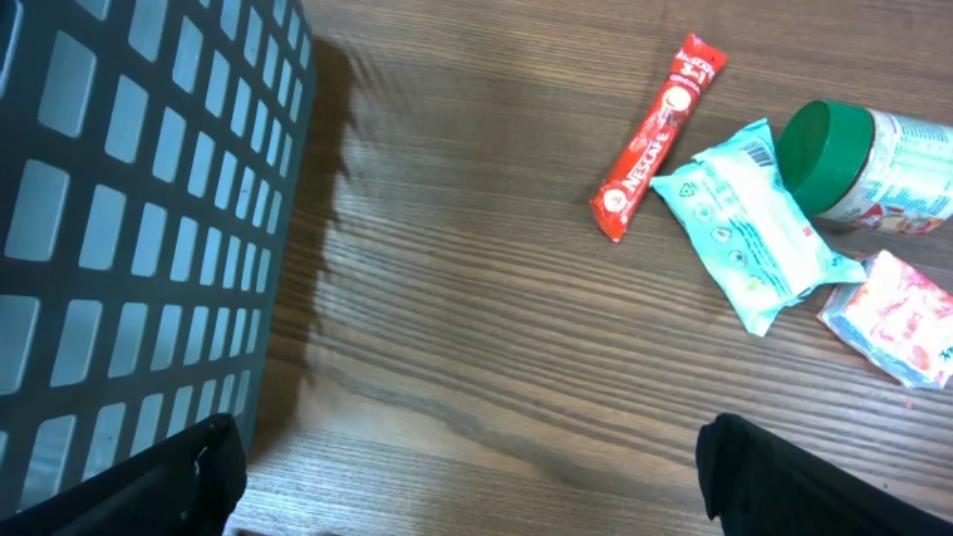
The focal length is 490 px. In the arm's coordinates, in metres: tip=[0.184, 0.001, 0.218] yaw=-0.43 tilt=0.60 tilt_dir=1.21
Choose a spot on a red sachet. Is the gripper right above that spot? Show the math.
Red sachet: pixel (700, 61)
Going straight down, the gripper lands at: (493, 366)
Error right in the image ≈ 0.144 m
Error up in the image ≈ 0.210 m
Image right, in the arm's axes = (cos(yaw), sin(yaw)) = (cos(-0.43), sin(-0.43)) = (0.909, -0.417)
Image up, in the arm's axes = (-sin(yaw), cos(yaw)) = (0.417, 0.909)
Move = error right * image right + error up * image up = 0.144 * (0.909, -0.417) + 0.210 * (0.417, 0.909) = (0.218, 0.131) m
Goal = tip + move = (0.184, 0.001) + (0.218, 0.131) = (0.402, 0.132) m
Length of the move = sqrt(0.218^2 + 0.131^2) = 0.254 m
Lined up (within 0.02 m)? 0.254 >= 0.02, so no
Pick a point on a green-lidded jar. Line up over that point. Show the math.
Green-lidded jar: pixel (865, 158)
Going straight down, the gripper lands at: (493, 366)
Error right in the image ≈ 0.207 m
Error up in the image ≈ 0.119 m
Image right, in the arm's axes = (cos(yaw), sin(yaw)) = (cos(-0.43), sin(-0.43)) = (0.909, -0.417)
Image up, in the arm's axes = (-sin(yaw), cos(yaw)) = (0.417, 0.909)
Move = error right * image right + error up * image up = 0.207 * (0.909, -0.417) + 0.119 * (0.417, 0.909) = (0.238, 0.022) m
Goal = tip + move = (0.184, 0.001) + (0.238, 0.022) = (0.422, 0.023) m
Length of the move = sqrt(0.238^2 + 0.022^2) = 0.239 m
Lined up before the move (within 0.02 m)? 0.239 >= 0.02, so no
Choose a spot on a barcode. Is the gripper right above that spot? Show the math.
Barcode: pixel (755, 149)
Going straight down, the gripper lands at: (493, 366)
Error right in the image ≈ 0.165 m
Error up in the image ≈ 0.137 m
Image right, in the arm's axes = (cos(yaw), sin(yaw)) = (cos(-0.43), sin(-0.43)) = (0.909, -0.417)
Image up, in the arm's axes = (-sin(yaw), cos(yaw)) = (0.417, 0.909)
Move = error right * image right + error up * image up = 0.165 * (0.909, -0.417) + 0.137 * (0.417, 0.909) = (0.207, 0.056) m
Goal = tip + move = (0.184, 0.001) + (0.207, 0.056) = (0.391, 0.057) m
Length of the move = sqrt(0.207^2 + 0.056^2) = 0.214 m
Lined up (within 0.02 m)? 0.214 >= 0.02, so no
